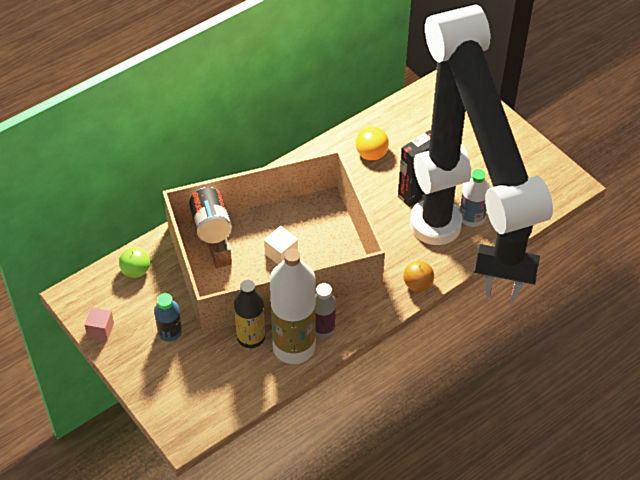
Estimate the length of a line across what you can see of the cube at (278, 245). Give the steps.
Real span ≈ 7.0 cm
Edge pixels: (267, 255), (292, 235)
Span in the image = √((292 - 267)² + (255 - 235)²) = 32 px
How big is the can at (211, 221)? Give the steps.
Real span ≈ 12.4 cm
Edge pixels: (202, 188), (217, 242)
Span in the image = √((217 - 202)² + (242 - 188)²) = 56 px
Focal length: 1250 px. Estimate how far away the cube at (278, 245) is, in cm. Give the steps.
Distance from the camera = focal length × real span / span in the image = 1250 × 7.0 / 32 = 273.4 cm
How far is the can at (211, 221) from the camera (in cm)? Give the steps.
Distance from the camera = focal length × real span / span in the image = 1250 × 12.4 / 56 = 276.8 cm
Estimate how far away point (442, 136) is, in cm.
251.2
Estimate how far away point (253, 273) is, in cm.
269.7
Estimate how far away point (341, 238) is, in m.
2.757
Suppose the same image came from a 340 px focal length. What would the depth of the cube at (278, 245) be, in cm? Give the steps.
Distance from the camera = focal length × real span / span in the image = 340 × 7.0 / 32 = 74.4 cm
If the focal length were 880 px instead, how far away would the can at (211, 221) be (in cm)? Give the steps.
Distance from the camera = focal length × real span / span in the image = 880 × 12.4 / 56 = 194.9 cm
